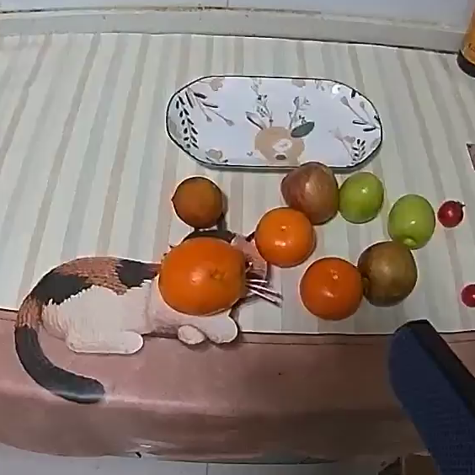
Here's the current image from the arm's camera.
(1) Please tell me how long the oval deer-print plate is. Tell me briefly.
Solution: Physically, the oval deer-print plate is about 0.277 meters in length.
